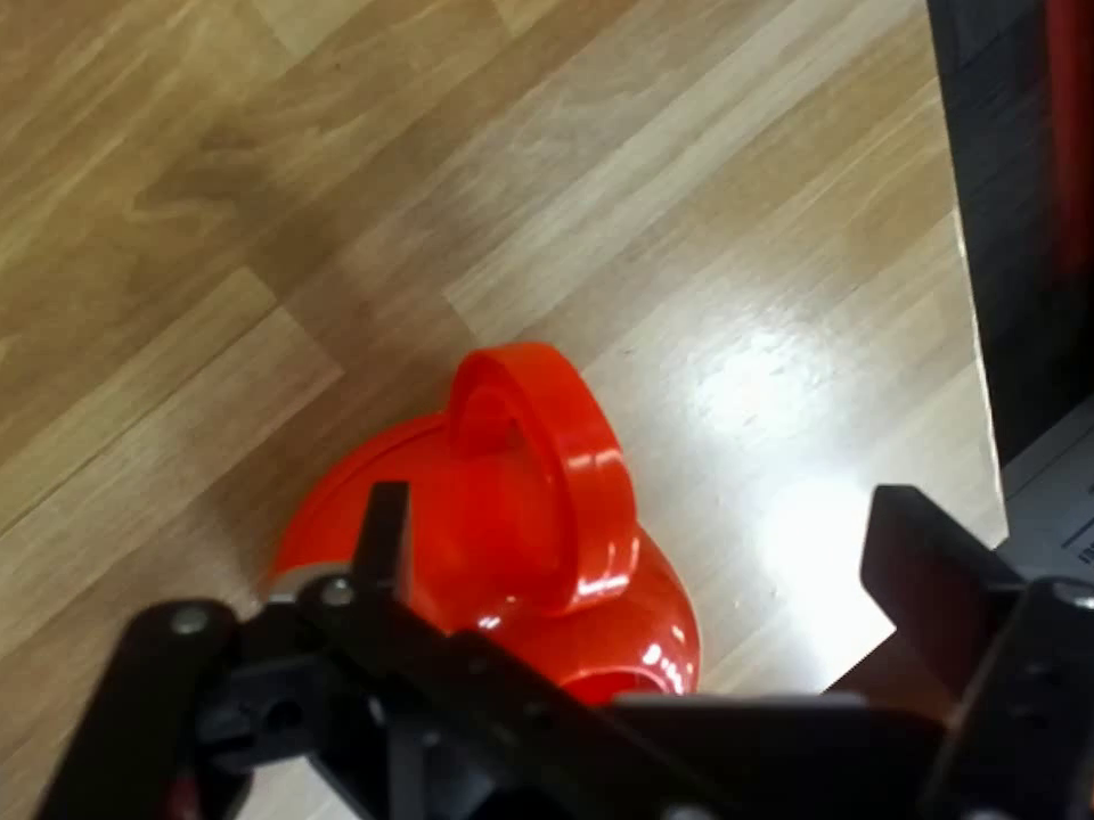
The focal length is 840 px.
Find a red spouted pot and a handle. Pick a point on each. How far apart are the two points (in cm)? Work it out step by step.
Red spouted pot: pixel (539, 567), depth ≈ 19.3 cm
Handle: pixel (519, 391), depth ≈ 18.1 cm
Offset across the image ≈ 4.1 cm
Depth offset = 19.3 - 18.1 = 1.2 cm
Distance = sqrt(offset across the image^2 + depth offset^2) = sqrt(4.1^2 + 1.2^2) = 4.3 cm
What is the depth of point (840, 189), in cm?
27.8
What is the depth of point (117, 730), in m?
0.09
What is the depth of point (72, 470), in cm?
21.7
